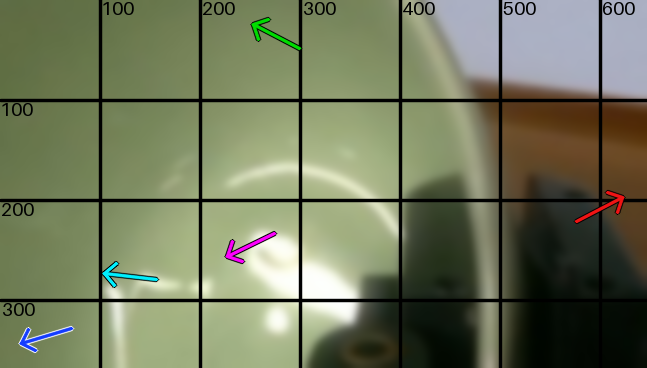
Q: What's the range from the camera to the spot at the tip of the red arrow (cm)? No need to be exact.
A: 18
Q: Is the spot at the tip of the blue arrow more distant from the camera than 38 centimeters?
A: No.
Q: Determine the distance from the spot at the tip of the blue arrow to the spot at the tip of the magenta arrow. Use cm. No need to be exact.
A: 5
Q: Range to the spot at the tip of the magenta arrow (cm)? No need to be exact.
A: 18
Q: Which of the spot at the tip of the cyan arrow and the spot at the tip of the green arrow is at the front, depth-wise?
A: spot at the tip of the green arrow
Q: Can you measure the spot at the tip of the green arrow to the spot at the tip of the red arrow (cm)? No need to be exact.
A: 10
